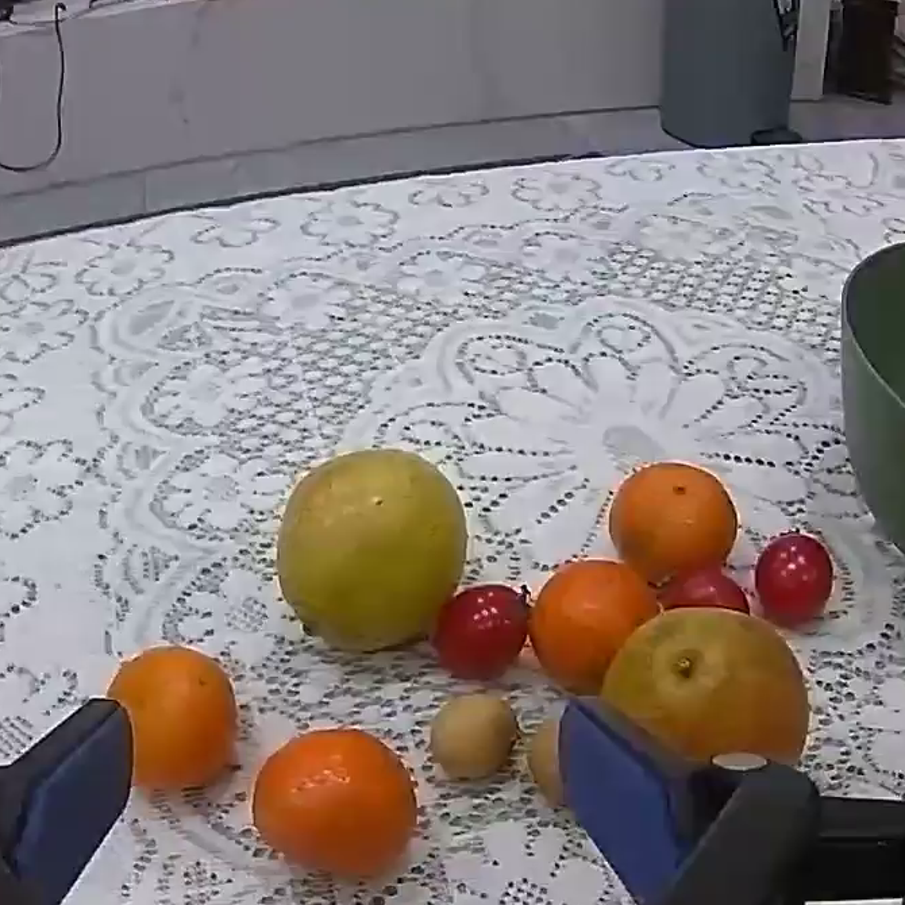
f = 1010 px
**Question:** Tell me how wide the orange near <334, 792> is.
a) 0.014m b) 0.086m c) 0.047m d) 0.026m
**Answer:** c

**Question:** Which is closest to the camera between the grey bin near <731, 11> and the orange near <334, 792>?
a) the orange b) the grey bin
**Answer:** a

